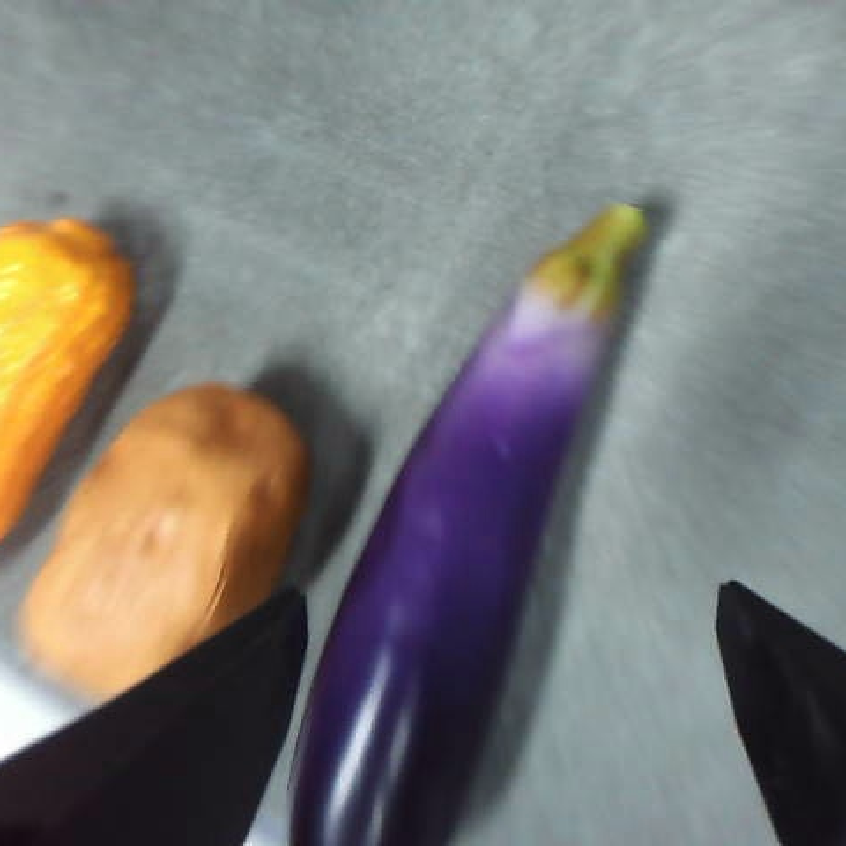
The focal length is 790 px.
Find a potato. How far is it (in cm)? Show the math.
Location: (161, 531)
Endpoints: (60, 685), (277, 407)
Size in the image = √((277 - 60)² + (685 - 407)²) = 353 px
Physical size ≈ 9.5 cm
Distance = focal length · physical size / size in the image = 790 · 9.5 / 353 = 21.3 cm
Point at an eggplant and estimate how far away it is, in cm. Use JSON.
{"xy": [445, 564], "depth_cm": 19.6}
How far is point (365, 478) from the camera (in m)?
0.25
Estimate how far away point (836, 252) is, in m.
0.22
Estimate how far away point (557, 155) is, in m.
0.24
